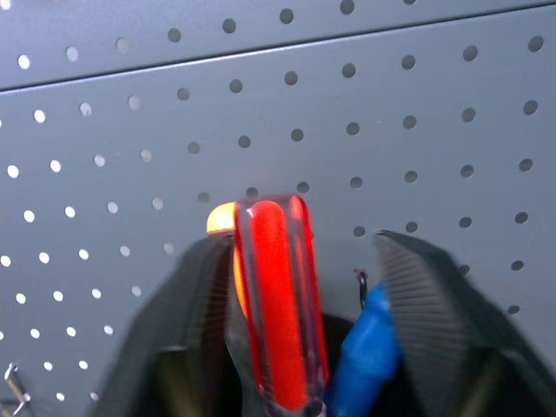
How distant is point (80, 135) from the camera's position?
0.178 m

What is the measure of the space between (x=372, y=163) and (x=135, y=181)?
0.124 meters

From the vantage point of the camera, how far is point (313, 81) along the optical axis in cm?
16.1

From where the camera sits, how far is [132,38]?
0.531 ft

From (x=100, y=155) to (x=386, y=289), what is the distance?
0.522ft

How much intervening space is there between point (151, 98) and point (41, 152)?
0.232 feet

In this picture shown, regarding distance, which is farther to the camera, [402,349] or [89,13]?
[89,13]

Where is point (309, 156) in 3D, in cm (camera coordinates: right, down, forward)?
(1.6, -2.7, 17.2)

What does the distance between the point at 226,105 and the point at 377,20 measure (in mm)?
79

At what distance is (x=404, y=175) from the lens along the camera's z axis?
17.1 centimetres

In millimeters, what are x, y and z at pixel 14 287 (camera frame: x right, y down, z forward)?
(-165, 48, 212)

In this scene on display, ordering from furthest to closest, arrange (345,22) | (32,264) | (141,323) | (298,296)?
1. (32,264)
2. (345,22)
3. (298,296)
4. (141,323)

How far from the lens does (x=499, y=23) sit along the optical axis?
0.147 meters

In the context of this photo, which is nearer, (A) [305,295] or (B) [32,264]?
(A) [305,295]

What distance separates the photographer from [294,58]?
15.8 cm

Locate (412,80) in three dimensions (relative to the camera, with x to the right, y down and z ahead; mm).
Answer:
(62, -60, 157)

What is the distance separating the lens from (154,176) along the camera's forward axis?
18.2cm

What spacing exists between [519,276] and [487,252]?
2.3 centimetres

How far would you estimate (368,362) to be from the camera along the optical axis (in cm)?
9.7

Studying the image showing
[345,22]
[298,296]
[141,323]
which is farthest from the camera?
[345,22]

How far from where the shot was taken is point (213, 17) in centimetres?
15.6

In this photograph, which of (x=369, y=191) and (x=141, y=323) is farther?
(x=369, y=191)

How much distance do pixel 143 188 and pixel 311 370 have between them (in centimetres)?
13.0
